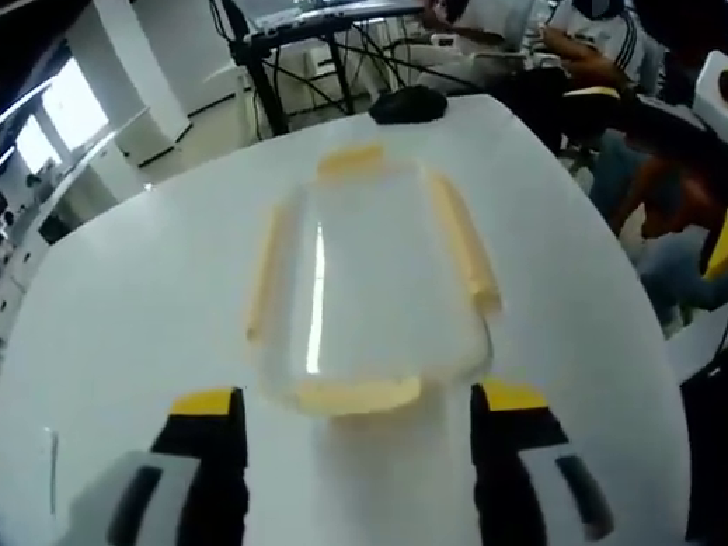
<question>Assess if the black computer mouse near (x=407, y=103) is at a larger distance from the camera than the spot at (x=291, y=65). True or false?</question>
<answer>false</answer>
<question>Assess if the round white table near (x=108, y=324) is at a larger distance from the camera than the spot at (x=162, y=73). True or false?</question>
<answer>false</answer>
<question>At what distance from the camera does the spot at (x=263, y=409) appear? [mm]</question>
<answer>about 156 mm</answer>
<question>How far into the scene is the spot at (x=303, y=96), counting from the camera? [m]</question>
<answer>about 2.075 m</answer>
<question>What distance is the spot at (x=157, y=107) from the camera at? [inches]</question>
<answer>about 97.8 in</answer>
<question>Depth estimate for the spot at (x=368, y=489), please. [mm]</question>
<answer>about 120 mm</answer>
